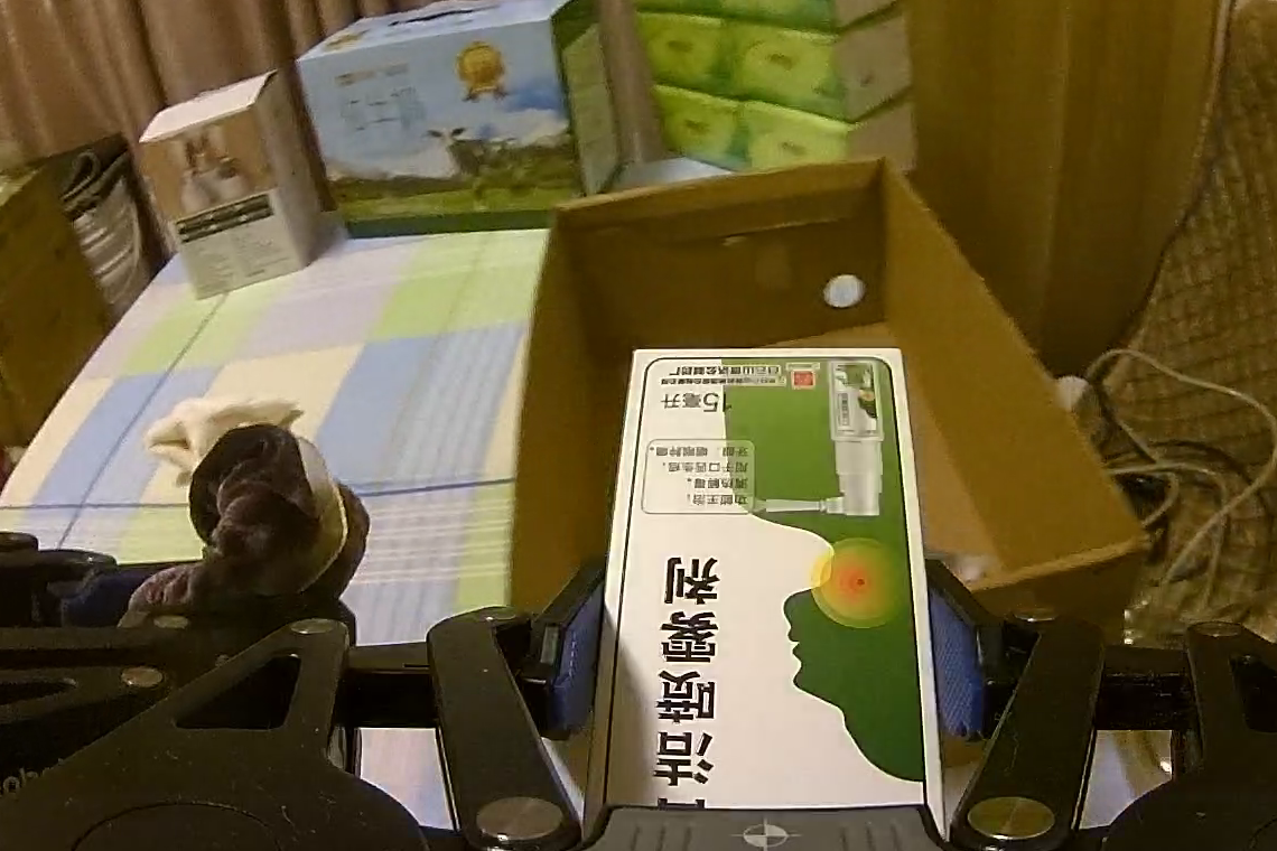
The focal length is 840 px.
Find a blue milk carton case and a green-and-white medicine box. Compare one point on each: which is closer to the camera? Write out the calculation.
Blue milk carton case: pixel (451, 114), depth ≈ 68.9 cm
Green-and-white medicine box: pixel (769, 655), depth ≈ 11.7 cm
Compare the depths: 11.7 < 68.9
Closer to the camera: green-and-white medicine box
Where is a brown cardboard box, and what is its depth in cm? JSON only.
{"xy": [719, 261], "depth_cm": 53.5}
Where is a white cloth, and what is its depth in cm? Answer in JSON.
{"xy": [190, 428], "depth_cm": 48.3}
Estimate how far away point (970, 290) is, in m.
0.39
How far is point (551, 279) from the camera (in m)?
0.45
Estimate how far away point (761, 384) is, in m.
0.15
